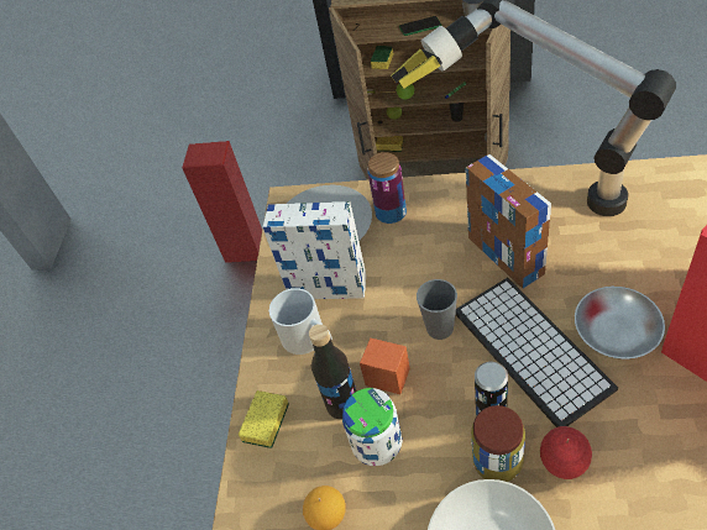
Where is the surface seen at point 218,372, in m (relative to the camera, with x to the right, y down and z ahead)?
(-0.467, 0.371, 2.490)

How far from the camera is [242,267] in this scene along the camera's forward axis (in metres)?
2.778

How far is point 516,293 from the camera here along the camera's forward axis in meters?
1.337

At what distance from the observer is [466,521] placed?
1.095 meters

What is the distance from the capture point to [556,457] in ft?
3.530

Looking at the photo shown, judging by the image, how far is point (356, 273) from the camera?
52.93 inches

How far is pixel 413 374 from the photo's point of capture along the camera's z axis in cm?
128.1

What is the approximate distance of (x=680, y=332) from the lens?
1.155m

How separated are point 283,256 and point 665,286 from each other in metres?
0.729

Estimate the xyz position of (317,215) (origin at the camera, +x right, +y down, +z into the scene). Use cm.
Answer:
(-6.5, -8.9, 126.2)

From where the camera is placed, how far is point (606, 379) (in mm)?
1199

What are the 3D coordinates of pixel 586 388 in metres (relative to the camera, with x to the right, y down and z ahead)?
(0.400, 0.212, 1.195)

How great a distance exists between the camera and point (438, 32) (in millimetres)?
1515
